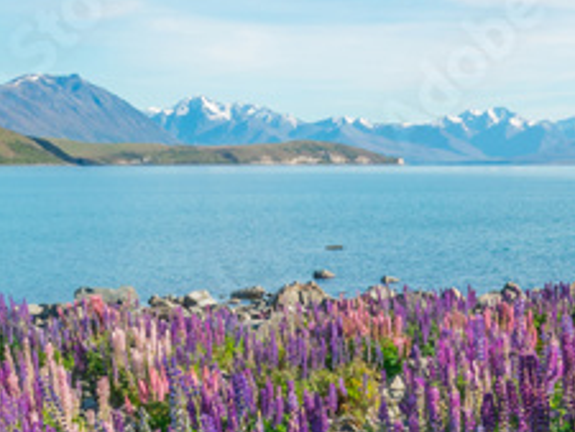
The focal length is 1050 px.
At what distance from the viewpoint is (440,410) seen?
31.0ft

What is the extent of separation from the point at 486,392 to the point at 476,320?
705 centimetres

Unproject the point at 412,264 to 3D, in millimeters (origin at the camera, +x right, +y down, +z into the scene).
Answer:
(5822, 2372, 50421)

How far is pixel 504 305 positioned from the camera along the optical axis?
19.4 metres

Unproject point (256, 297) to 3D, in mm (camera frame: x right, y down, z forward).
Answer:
(-711, 2801, 38370)

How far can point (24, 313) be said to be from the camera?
22.5 meters

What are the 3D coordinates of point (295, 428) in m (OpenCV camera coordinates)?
(0.13, 1.77, 9.33)

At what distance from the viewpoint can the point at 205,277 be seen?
51.1 metres

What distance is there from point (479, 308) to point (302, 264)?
3326 cm

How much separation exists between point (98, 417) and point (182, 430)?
1.36m

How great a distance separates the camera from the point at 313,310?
23.9 metres

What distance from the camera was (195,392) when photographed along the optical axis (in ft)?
42.4

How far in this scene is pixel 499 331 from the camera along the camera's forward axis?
14.5 meters

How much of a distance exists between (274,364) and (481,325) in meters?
3.42

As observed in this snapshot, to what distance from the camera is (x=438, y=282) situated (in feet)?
139

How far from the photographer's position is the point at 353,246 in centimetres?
6266
